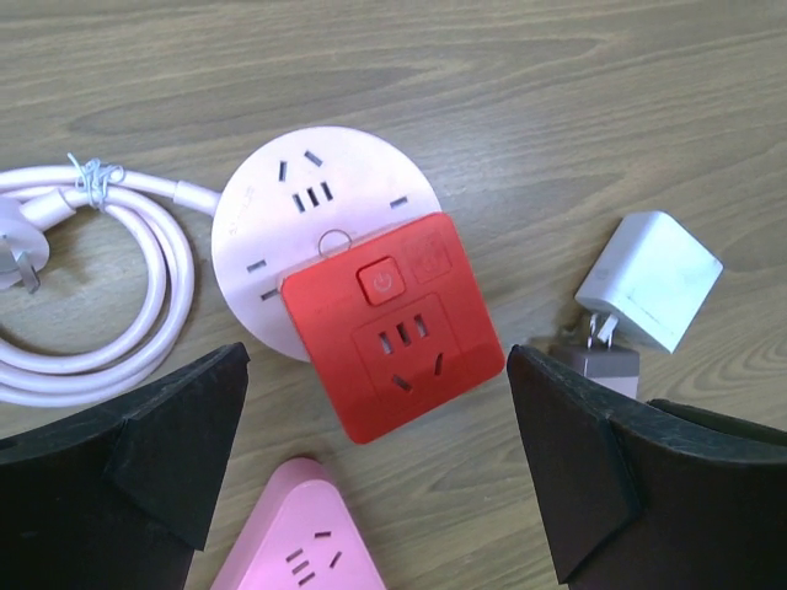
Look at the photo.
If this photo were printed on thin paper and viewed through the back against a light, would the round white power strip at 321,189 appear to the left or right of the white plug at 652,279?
Right

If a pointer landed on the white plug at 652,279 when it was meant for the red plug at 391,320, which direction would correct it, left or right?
Left

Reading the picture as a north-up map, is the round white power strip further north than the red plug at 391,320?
Yes

